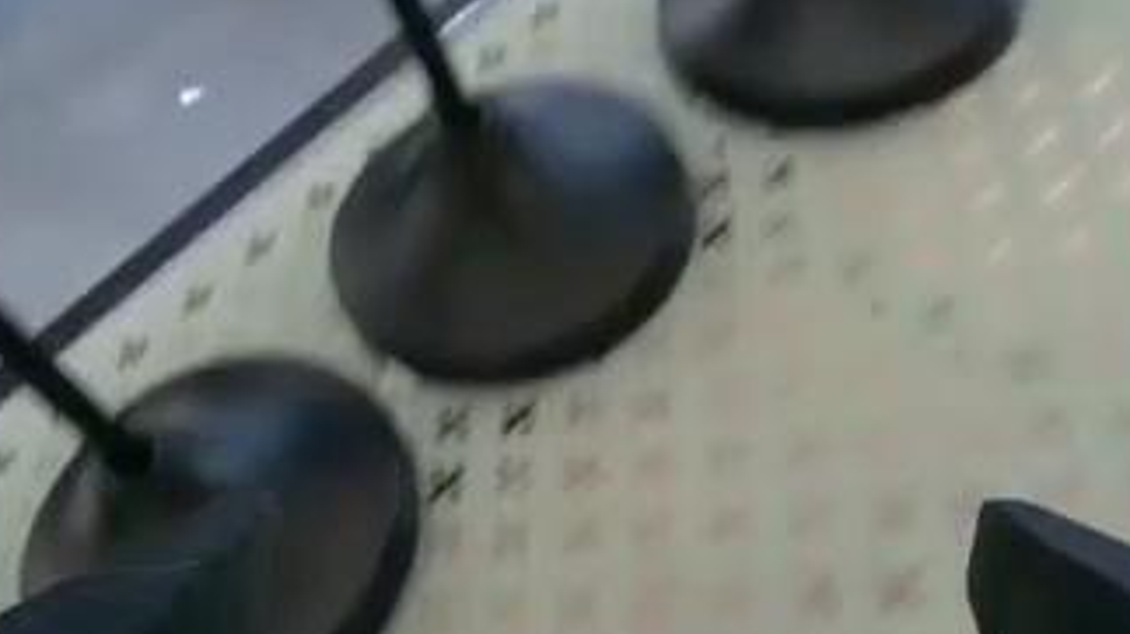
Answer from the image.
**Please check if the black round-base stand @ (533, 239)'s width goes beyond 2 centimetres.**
Yes

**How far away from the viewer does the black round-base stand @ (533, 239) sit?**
18.4 centimetres

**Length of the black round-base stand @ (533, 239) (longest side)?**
6.3 centimetres

